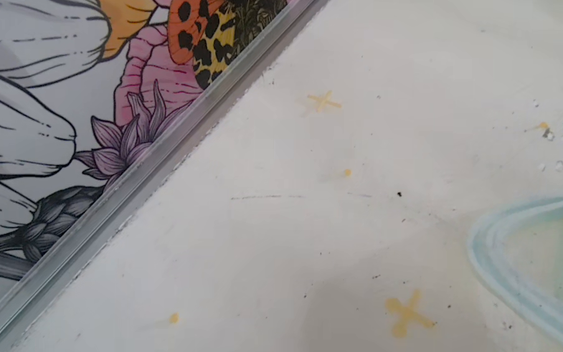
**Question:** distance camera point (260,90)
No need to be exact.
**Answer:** It's about 28 centimeters away.

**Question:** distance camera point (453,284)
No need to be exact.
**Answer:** It's about 20 centimeters away.

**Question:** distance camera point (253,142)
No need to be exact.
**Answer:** It's about 26 centimeters away.

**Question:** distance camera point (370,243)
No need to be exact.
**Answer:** It's about 21 centimeters away.

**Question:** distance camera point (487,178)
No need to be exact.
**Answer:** It's about 22 centimeters away.

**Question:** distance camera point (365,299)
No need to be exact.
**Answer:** It's about 20 centimeters away.

